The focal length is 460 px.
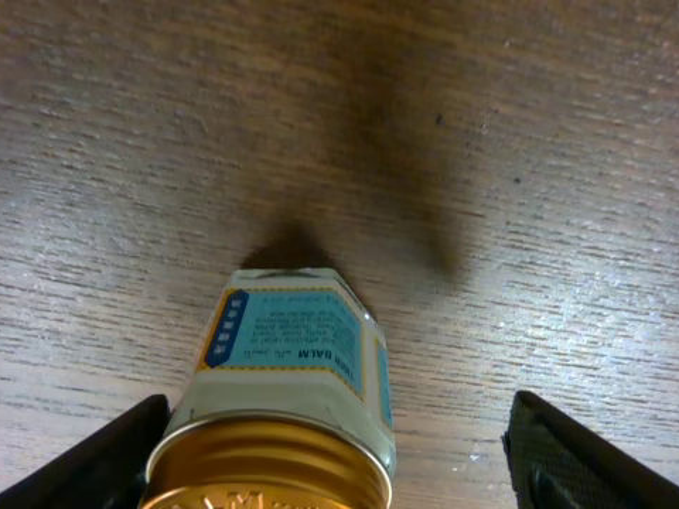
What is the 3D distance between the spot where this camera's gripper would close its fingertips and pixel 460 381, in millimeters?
46

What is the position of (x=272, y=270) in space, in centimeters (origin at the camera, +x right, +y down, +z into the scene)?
(-1.5, 0.4, 10.3)

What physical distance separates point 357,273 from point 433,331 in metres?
0.027

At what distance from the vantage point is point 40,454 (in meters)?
0.150

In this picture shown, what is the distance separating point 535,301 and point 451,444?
0.190 ft

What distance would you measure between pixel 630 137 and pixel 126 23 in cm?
9.8

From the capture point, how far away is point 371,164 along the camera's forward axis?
0.093m

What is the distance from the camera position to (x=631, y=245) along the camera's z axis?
0.102 metres

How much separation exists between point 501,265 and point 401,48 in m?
0.053

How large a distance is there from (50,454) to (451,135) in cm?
15.9

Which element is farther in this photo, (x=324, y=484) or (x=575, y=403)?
(x=575, y=403)

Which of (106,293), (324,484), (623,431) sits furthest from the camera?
(623,431)

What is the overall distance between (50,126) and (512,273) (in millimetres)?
104

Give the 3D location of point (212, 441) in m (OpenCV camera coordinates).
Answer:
(-0.018, 0.027, 0.066)

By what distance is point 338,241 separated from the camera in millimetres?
103

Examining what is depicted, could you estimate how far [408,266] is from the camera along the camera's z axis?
0.107 metres

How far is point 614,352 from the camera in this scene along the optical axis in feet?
0.389

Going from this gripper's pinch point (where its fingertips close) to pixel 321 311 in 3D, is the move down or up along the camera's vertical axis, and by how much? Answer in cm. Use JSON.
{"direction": "up", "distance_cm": 2.3}

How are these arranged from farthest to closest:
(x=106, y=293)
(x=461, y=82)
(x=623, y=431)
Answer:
(x=623, y=431) → (x=106, y=293) → (x=461, y=82)

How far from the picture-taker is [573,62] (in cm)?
8.3

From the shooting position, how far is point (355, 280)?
0.108m

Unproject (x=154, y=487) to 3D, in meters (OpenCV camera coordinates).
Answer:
(-0.026, 0.033, 0.065)

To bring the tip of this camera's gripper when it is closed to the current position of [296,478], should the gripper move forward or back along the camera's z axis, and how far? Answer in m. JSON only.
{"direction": "back", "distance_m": 0.032}

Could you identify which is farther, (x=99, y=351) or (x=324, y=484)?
(x=99, y=351)

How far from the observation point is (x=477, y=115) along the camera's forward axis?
88 millimetres

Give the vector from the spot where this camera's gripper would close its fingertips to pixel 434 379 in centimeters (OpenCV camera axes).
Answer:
(2.6, 0.1, 3.1)

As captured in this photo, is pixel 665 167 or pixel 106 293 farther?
pixel 106 293
